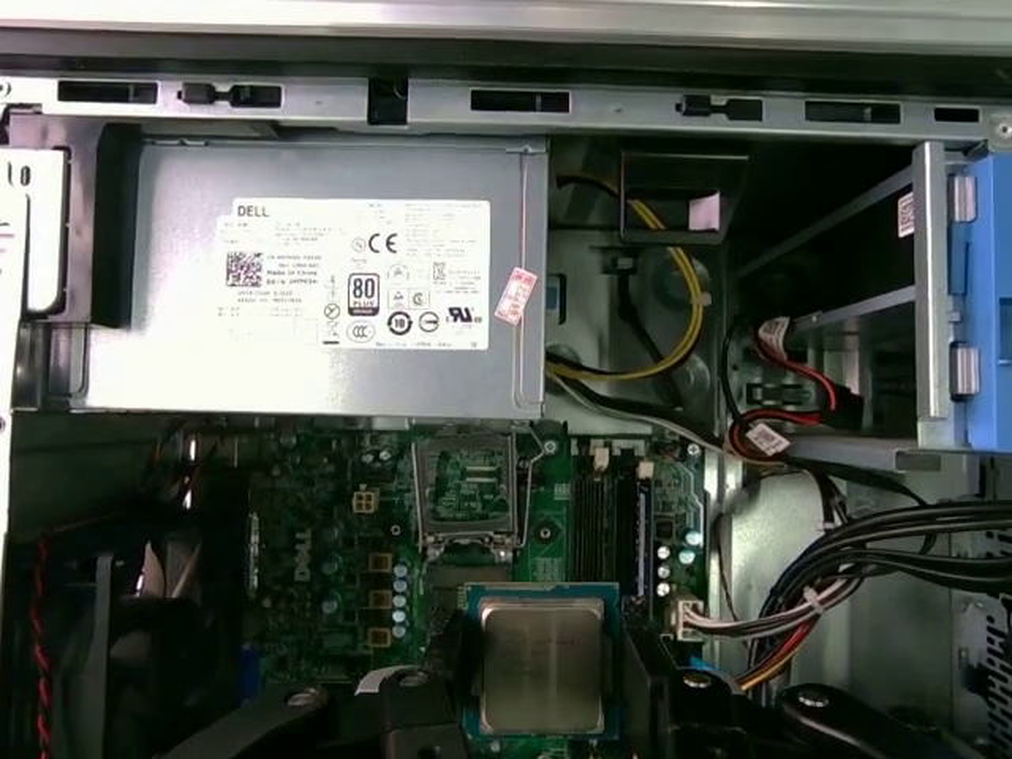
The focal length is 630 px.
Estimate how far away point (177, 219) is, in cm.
17.7
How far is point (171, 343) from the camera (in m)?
0.17
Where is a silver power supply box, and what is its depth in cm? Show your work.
Location: (345, 275)
Edge pixels: (134, 271), (542, 280)
Apparent span = √((542 - 134)² + (280 - 271)²) = 408 px
Real span ≈ 11.6 cm
Distance from the camera = focal length × real span / apparent span = 630 × 11.6 / 408 = 17.9 cm
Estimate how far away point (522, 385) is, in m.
0.18
